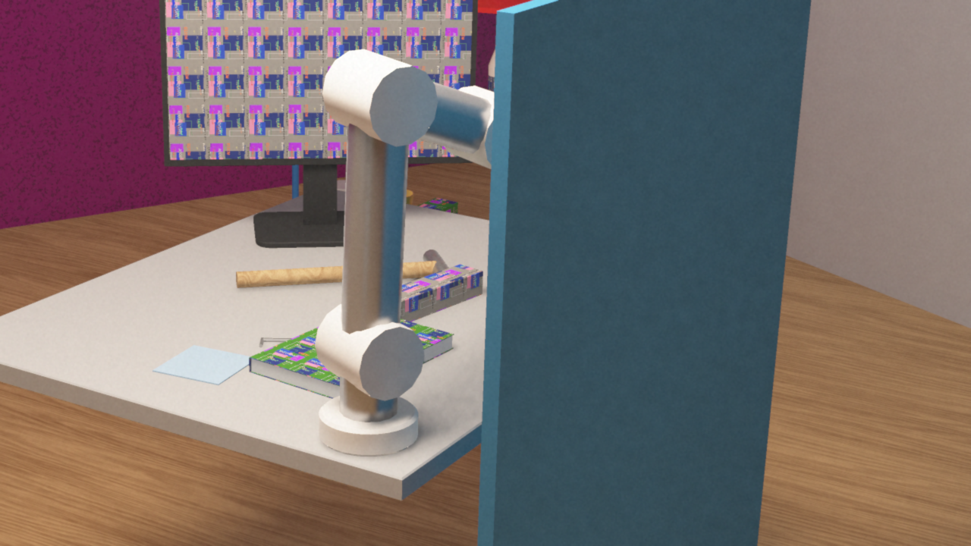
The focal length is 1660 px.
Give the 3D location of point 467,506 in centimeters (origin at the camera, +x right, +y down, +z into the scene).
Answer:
(-3.6, 47.6, 339.5)

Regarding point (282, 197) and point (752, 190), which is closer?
point (752, 190)

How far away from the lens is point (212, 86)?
2667 mm

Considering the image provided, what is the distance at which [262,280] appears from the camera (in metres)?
2.502

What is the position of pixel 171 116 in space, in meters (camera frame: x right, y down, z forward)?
(-0.505, -0.252, 2.672)

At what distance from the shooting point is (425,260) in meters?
2.612

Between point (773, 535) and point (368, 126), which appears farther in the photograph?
point (773, 535)

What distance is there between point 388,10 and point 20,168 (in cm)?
260.5

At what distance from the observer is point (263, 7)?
2.639 m

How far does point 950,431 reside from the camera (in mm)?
3824

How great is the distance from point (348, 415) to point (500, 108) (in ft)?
1.556

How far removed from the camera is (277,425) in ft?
6.720

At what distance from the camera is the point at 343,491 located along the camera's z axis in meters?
3.440

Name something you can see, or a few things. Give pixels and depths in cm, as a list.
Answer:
- tile [204,365]: 221.7 cm
- box [440,291]: 243.5 cm

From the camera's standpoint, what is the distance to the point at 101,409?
2.137 meters

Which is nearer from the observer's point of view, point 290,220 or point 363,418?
point 363,418

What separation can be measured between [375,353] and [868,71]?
300.7 cm

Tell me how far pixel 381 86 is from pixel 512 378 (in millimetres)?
353
